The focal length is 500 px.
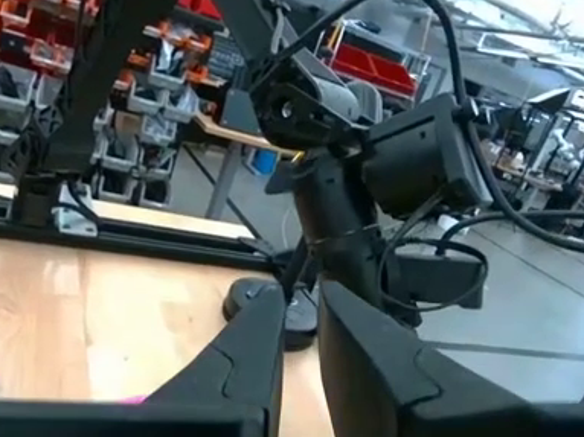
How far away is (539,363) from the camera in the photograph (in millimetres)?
3084

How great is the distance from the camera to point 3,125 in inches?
78.59

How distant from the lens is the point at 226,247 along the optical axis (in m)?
0.791

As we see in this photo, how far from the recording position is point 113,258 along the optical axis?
0.656 meters

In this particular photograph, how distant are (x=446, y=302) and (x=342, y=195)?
10.6 cm

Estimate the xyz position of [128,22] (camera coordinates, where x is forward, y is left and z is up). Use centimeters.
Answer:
(48.5, 16.6, 20.0)

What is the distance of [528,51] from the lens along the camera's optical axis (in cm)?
564.7

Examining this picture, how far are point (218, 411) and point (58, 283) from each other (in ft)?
1.920

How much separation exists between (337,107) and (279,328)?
0.306 m

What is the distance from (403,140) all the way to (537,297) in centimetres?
453.8

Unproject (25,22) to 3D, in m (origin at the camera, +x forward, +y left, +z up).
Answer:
(1.969, 1.128, 0.832)

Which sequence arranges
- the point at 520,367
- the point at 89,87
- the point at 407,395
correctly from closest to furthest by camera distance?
1. the point at 407,395
2. the point at 89,87
3. the point at 520,367

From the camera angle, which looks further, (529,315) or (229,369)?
(529,315)

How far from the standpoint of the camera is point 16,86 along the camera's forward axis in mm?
1988

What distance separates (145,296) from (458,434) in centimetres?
58.6

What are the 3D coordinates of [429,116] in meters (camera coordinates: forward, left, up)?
(0.327, -0.088, 0.066)

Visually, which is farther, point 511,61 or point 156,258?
point 511,61

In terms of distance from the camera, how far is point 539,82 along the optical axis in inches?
224.68

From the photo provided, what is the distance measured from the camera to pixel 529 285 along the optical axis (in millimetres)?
4610

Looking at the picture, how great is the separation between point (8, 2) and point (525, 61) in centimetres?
530.0

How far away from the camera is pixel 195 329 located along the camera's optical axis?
1.873 ft

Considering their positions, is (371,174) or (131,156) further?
(131,156)

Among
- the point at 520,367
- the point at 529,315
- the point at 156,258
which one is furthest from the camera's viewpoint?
the point at 529,315
